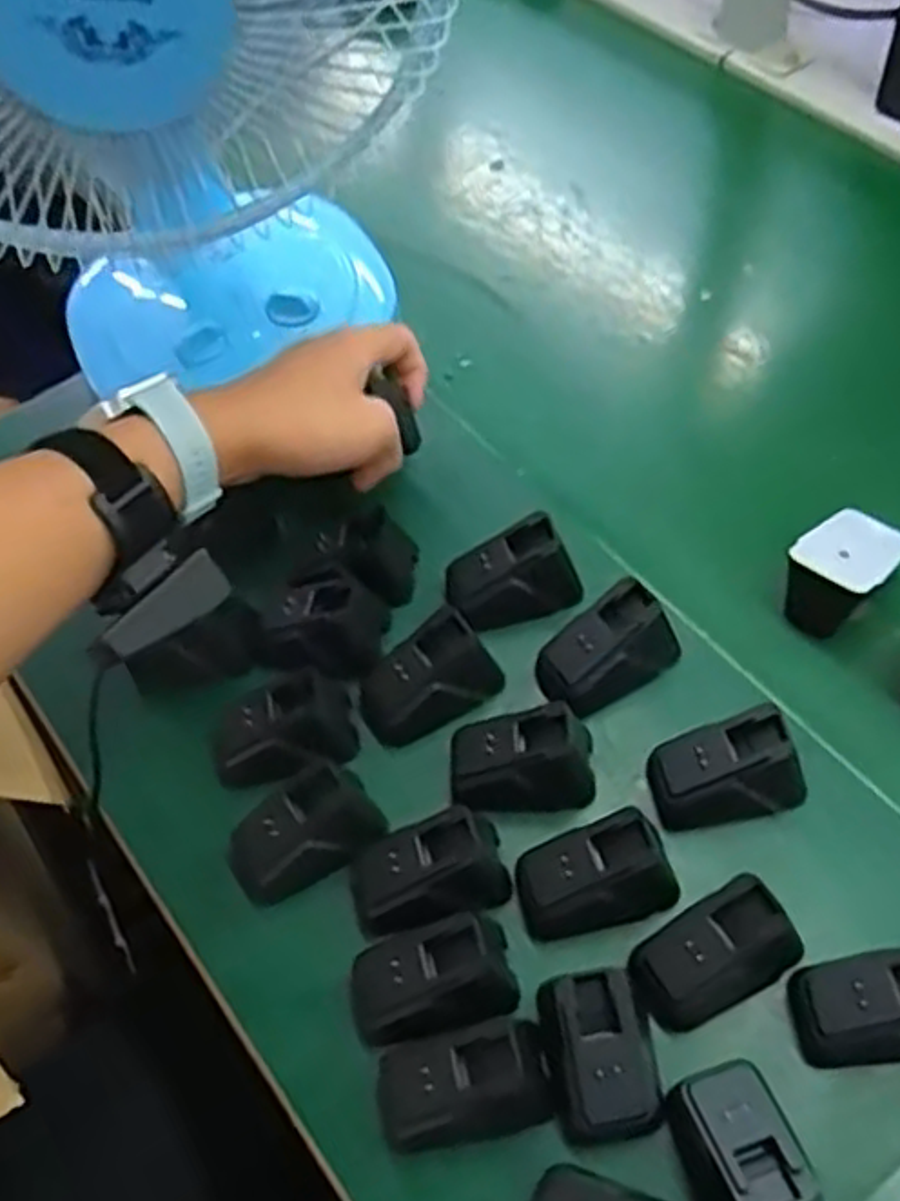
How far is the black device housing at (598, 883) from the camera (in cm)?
45.4
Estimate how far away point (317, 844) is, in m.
0.46
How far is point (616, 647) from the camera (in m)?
0.49
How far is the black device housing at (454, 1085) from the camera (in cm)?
41.4
